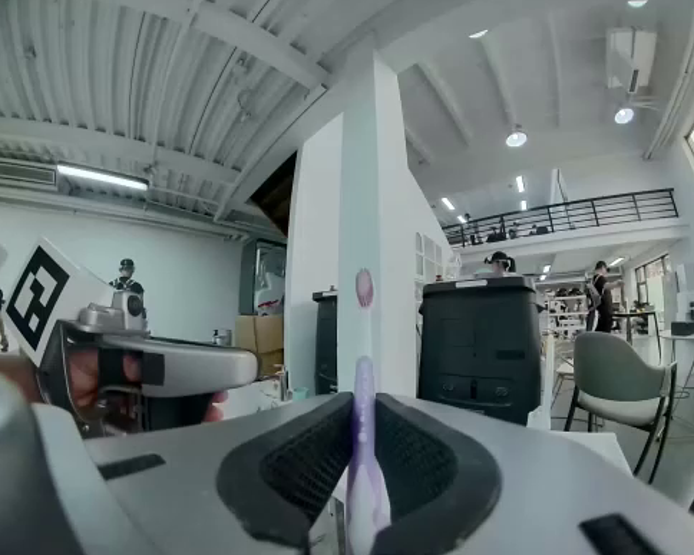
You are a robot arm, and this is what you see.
Prompt: If you measured from the camera, would the spot at pixel column 449, row 438 or the spot at pixel column 267, row 210 be closer?
Response: the spot at pixel column 449, row 438

Prompt: If you measured from the camera, would the spot at pixel column 234, row 364 or the spot at pixel column 271, row 273 be closer?
Response: the spot at pixel column 234, row 364

Prompt: If you measured from the camera, would the spot at pixel column 423, row 300 or the spot at pixel column 432, row 194 be closer?
Response: the spot at pixel column 423, row 300

Prompt: Camera-to-spot at pixel column 185, row 251 range?
Response: 324 cm

Prompt: The spot at pixel column 449, row 438 from the spot at pixel column 185, row 251, distance?
Response: 424 cm

Prompt: Report the point-to-point distance between the spot at pixel column 423, row 300 and the spot at pixel column 271, row 273.
Response: 184 cm

Prompt: How far is it from the spot at pixel column 234, row 364 over to the spot at pixel column 432, row 194?
Response: 673 cm

